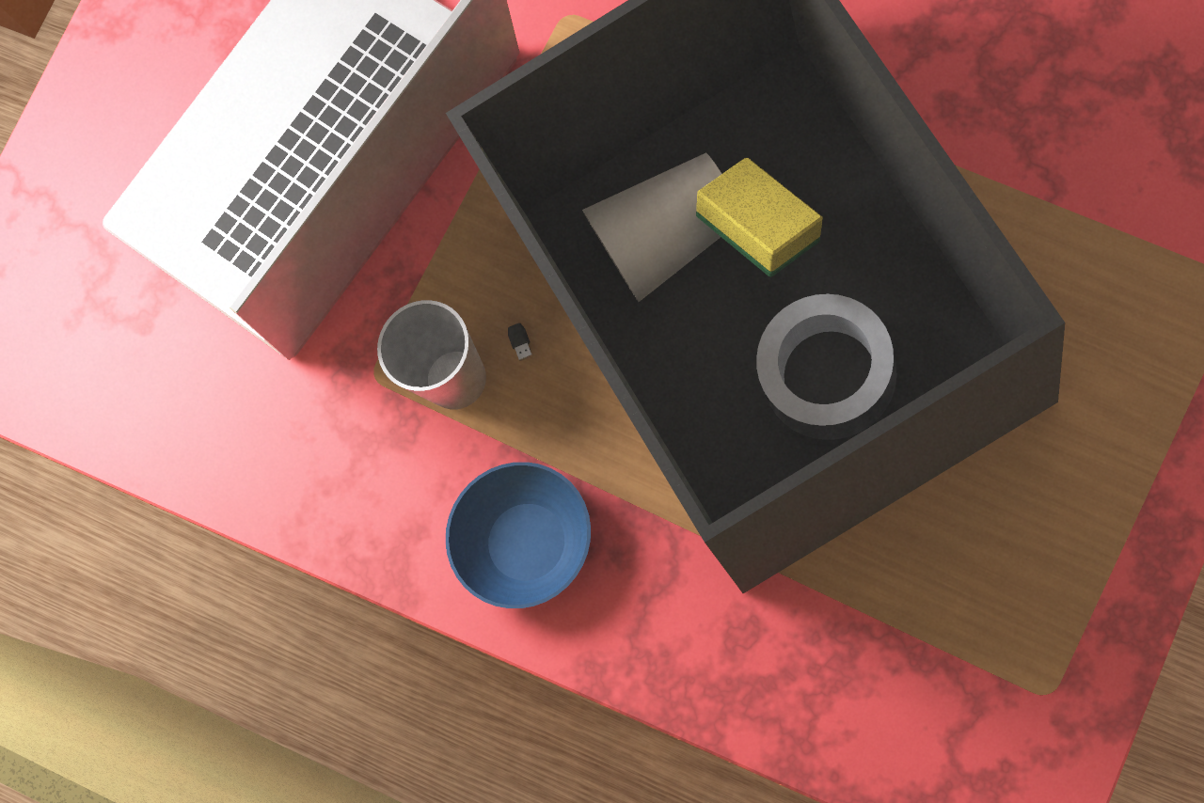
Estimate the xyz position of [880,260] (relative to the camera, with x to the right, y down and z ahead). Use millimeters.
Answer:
(235, -118, 1699)

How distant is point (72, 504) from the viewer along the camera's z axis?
2.657 metres

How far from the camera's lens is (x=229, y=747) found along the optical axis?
2.096 metres

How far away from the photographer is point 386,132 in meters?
1.612

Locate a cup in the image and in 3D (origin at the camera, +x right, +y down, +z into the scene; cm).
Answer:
(432, 354), at (-14.6, -4.0, 174.1)

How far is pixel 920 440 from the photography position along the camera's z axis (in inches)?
59.56

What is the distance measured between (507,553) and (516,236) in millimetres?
283

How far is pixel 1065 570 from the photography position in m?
1.606

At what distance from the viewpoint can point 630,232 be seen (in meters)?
1.655

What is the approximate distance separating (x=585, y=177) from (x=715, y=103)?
13.0 centimetres

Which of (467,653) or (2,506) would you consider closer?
(467,653)

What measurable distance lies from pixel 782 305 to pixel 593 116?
0.225 metres

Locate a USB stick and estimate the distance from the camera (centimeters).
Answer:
[519,341], 173.6 centimeters

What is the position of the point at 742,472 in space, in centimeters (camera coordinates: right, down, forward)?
(11.7, 5.9, 167.4)

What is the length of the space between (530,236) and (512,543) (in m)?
0.297

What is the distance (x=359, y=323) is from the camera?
1.780 metres

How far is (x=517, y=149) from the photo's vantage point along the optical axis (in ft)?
5.457

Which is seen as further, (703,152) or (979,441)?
(703,152)
